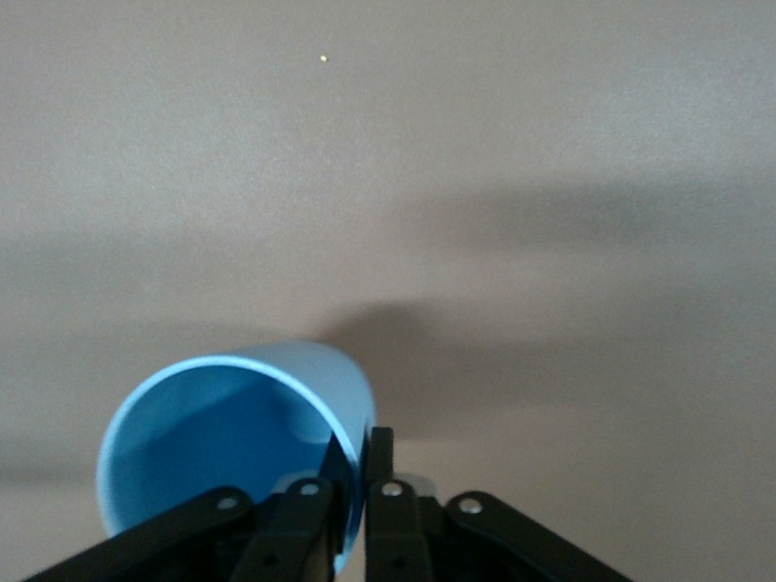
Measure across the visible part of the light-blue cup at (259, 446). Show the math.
Actual size ≈ 7.8 cm
Edge pixels: (109, 425), (360, 461)
Apparent size = √((360 - 109)² + (461 - 425)²) = 254 px
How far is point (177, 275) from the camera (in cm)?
24.5
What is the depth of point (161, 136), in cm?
23.0
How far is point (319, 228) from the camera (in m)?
0.236
